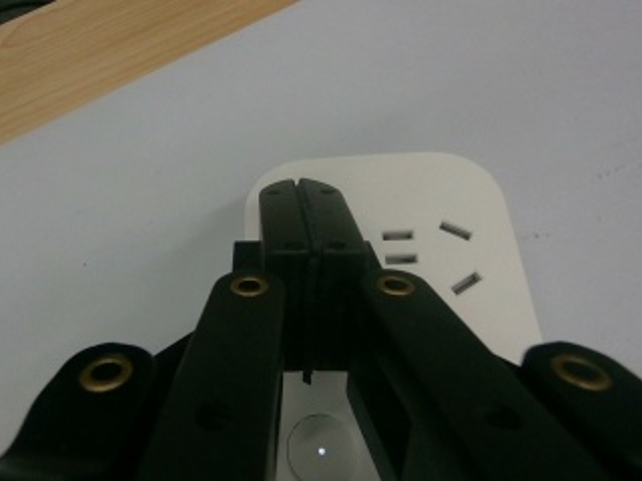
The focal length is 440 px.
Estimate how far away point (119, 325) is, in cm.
14.0
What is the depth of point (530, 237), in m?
0.141
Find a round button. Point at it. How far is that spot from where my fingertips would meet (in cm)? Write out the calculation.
Where the fingertips would meet: at (286, 221), depth ≈ 10.8 cm
Round button: at (319, 451), depth ≈ 8.5 cm
Forward = object depth - fingertip depth = 8.5 - 10.8 = -2.3 cm
Right of the fingertips ≈ 0.6 cm
Down from the fingertips ≈ 4.6 cm
Total distance = √(forward² + right² + down²) = √((-2.3)² + 0.6² + 4.6²) = 5.2 cm
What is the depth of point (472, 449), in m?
0.047
